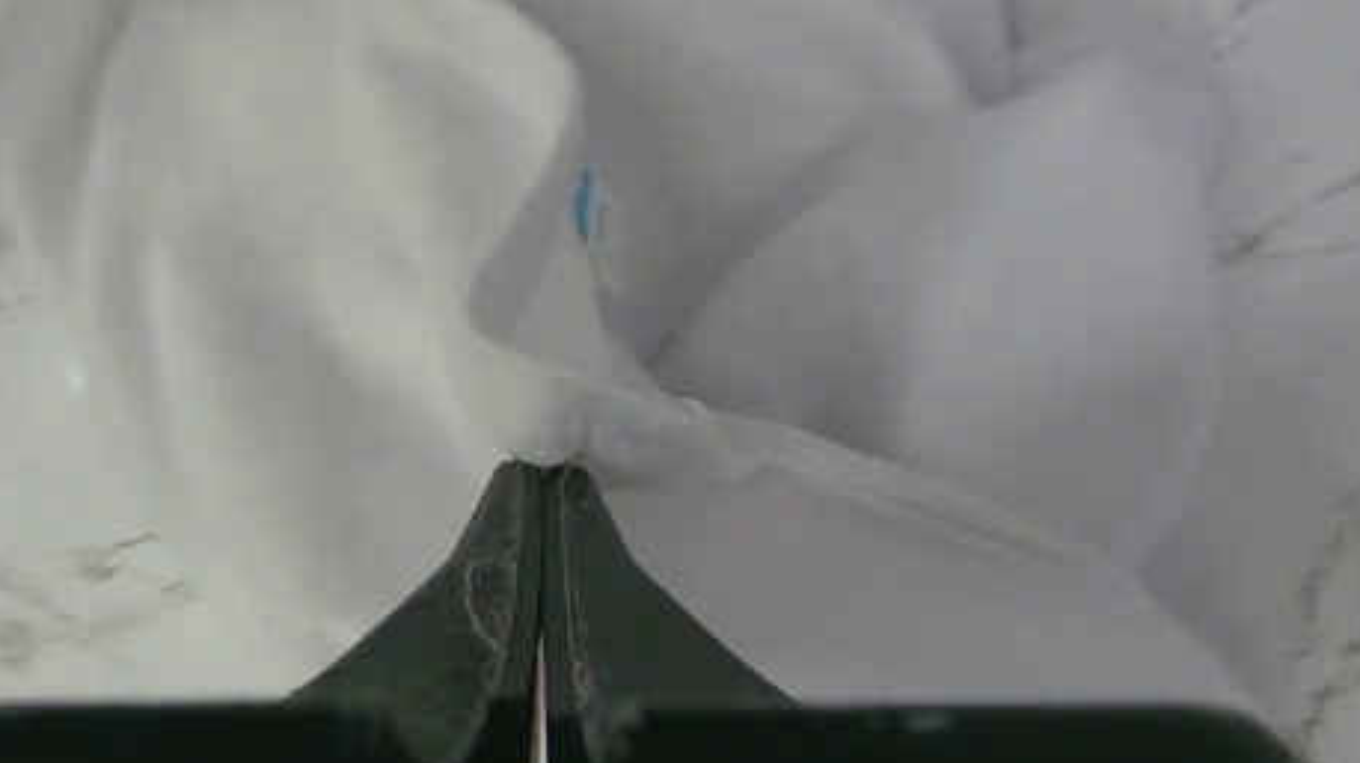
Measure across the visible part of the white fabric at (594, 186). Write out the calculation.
True size ≈ 25.6 cm
Edges: (18, 212), (1210, 160)
Size in the image = √((1210 - 18)² + (212 - 160)²) = 1193 px
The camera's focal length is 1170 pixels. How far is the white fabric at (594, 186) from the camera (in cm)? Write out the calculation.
Depth = focal length × true size / size in the image = 1170 × 25.6 / 1193 = 25.1 cm
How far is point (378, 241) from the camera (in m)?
0.255
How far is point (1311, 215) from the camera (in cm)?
23.0
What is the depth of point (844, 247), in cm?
23.3
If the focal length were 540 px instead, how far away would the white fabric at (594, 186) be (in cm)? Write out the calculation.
Depth = focal length × true size / size in the image = 540 × 25.6 / 1193 = 11.6 cm
